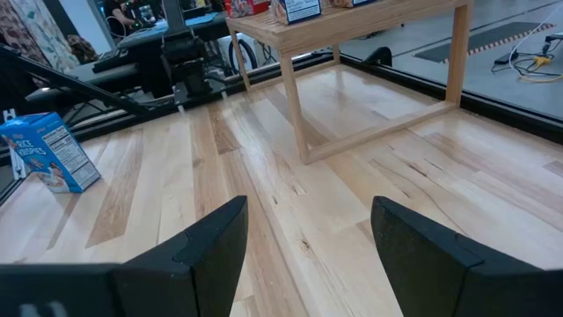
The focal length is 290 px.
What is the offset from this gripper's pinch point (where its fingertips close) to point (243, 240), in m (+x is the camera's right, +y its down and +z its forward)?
(-0.024, 0.009, -0.013)

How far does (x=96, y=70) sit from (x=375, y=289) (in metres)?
1.28

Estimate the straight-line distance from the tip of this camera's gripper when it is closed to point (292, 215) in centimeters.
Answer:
19.4

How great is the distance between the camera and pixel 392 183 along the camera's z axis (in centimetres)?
31.3

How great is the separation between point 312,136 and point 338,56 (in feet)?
1.29

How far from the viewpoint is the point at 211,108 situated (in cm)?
66.3

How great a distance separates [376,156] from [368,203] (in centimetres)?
8.8

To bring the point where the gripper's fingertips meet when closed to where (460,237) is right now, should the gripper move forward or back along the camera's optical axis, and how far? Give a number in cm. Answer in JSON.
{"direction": "back", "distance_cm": 3.8}

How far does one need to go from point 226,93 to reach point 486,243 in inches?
24.53

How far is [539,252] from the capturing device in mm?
218

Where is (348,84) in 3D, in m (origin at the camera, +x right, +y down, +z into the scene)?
(0.141, -0.165, 0.611)

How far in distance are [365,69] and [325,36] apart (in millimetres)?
379

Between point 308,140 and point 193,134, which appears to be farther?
point 193,134

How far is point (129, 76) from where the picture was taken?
1.04 metres

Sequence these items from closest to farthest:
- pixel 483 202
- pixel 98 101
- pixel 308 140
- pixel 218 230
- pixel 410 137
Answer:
pixel 218 230, pixel 483 202, pixel 410 137, pixel 308 140, pixel 98 101

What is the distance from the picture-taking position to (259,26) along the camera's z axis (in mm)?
364

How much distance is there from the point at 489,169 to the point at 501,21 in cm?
449.2

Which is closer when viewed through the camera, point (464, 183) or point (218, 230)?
point (218, 230)

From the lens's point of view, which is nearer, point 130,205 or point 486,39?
point 130,205

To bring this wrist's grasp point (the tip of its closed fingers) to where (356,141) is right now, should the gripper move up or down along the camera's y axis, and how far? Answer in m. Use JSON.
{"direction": "up", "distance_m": 0.045}

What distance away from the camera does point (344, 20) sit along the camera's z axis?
320mm

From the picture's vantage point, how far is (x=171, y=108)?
0.70m

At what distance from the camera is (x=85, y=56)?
3.61 m

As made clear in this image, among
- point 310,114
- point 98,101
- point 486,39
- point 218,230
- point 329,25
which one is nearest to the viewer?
point 218,230

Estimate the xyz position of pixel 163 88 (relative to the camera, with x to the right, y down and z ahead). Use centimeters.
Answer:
(-45.3, -27.1, 106.1)

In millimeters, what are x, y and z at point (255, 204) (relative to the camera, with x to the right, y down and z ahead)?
(-32, 51, 325)

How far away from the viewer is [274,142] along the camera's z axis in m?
0.45
